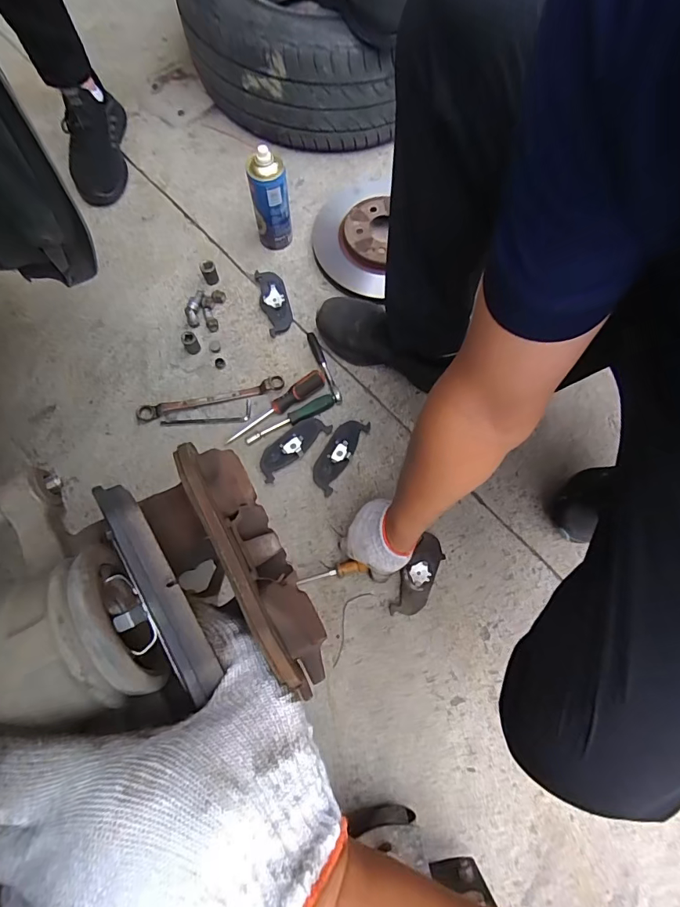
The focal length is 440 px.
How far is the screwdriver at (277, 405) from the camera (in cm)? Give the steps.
Opposite edges: (226, 444), (323, 375)
Real span across the line of sight ≈ 20.4 cm
Span in pixels = √((323 − 226)² + (444 − 375)²) = 119 px
Distance from the camera = focal length × real span ÷ span in pixels = 440 × 20.4 ÷ 119 = 75.4 cm
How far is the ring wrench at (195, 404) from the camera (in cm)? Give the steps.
Opposite edges: (136, 416), (283, 381)
Real span across the line of sight ≈ 26.5 cm
Span in pixels = √((283 − 136)² + (416 − 381)²) = 151 px
Distance from the camera = focal length × real span ÷ span in pixels = 440 × 26.5 ÷ 151 = 77.2 cm
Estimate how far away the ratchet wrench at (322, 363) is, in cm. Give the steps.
Opposite edges: (309, 332), (338, 403)
Real span across the line of sight ≈ 13.8 cm
Span in pixels = √((338 − 309)² + (403 − 332)²) = 77 px
Distance from the camera = focal length × real span ÷ span in pixels = 440 × 13.8 ÷ 77 = 78.9 cm
